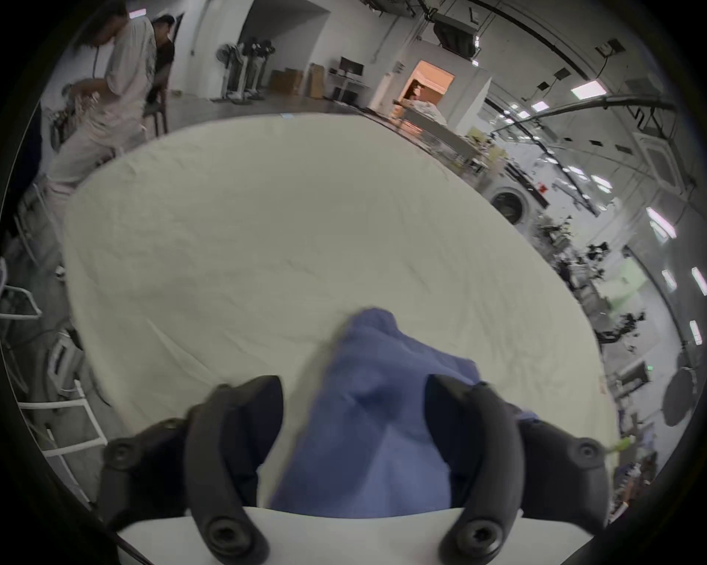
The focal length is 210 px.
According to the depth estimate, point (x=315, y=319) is 18 cm from the camera.
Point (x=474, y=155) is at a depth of 146 cm.
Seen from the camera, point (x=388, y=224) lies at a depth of 31 cm.
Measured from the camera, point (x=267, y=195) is 24 cm away.
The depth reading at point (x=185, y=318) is 13 cm.
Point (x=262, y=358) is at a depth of 15 cm.
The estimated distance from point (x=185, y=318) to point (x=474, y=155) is 215 cm.
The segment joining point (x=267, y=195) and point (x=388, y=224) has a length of 18 cm.
